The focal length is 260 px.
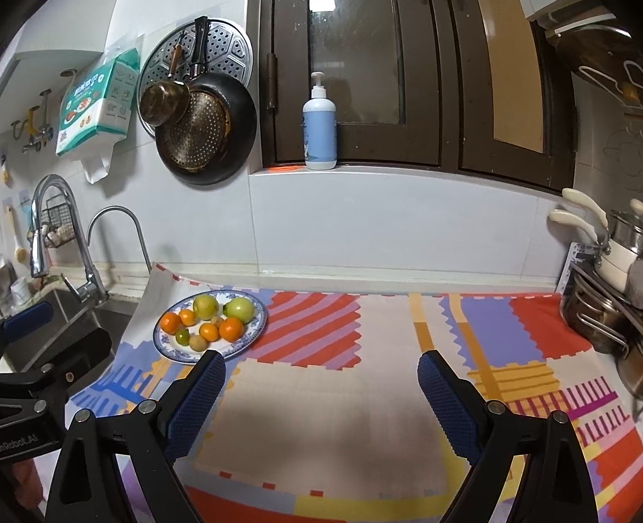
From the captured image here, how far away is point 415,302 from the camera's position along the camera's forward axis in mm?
487

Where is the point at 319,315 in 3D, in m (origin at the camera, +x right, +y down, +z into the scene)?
(-0.003, 0.099, 0.473)

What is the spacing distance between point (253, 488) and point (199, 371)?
217mm

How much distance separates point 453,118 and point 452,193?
6.53 inches

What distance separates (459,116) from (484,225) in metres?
0.230

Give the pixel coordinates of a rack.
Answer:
(614,316)

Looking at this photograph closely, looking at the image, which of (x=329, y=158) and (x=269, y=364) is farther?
(x=329, y=158)

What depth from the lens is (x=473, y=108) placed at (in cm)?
40.1

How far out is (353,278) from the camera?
0.513 meters

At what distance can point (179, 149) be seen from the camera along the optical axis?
0.406 metres

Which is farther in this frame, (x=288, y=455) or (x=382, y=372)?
(x=382, y=372)

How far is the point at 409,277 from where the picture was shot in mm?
501

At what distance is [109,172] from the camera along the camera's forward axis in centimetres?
48.2

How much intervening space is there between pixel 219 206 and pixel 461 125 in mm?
522

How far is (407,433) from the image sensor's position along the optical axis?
0.246m

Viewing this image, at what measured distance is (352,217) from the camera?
0.473 m

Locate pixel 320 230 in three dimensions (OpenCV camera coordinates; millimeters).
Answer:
(-2, -58, 491)

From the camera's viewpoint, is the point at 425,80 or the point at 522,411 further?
the point at 425,80
